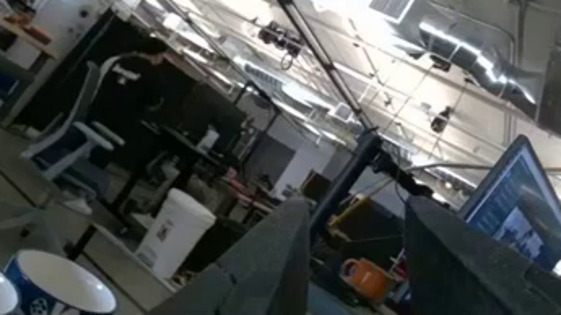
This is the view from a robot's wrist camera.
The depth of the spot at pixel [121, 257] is 415 cm.
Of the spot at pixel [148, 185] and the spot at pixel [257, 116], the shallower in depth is the spot at pixel [148, 185].
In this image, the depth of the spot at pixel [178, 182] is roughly 445 cm.
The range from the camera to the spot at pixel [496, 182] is 100 cm.
